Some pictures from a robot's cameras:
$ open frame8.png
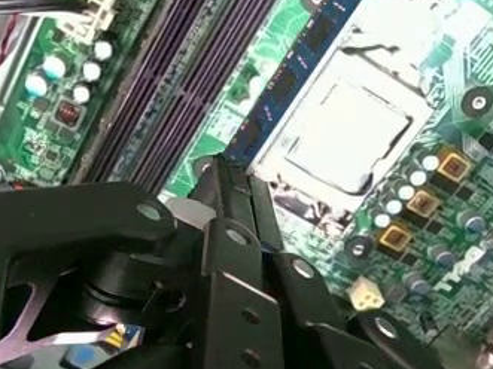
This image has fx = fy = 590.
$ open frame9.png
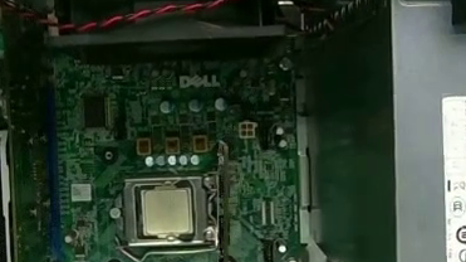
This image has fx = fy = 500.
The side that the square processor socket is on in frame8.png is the right.
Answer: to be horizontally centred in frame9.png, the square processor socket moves right.
